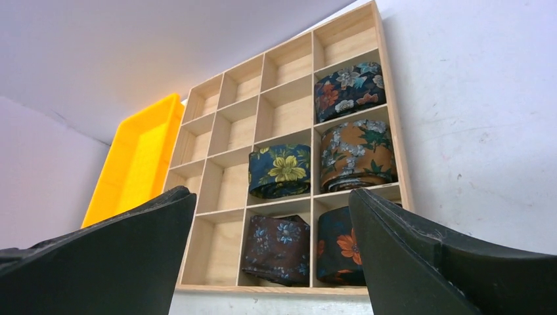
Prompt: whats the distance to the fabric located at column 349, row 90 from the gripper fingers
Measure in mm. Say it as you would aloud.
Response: two hundred ninety-one millimetres

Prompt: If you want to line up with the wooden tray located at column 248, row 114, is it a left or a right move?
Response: left

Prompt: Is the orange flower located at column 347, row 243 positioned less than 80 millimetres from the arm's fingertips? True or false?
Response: false

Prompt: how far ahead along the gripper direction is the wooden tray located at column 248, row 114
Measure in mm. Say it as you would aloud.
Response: three hundred fifty-nine millimetres

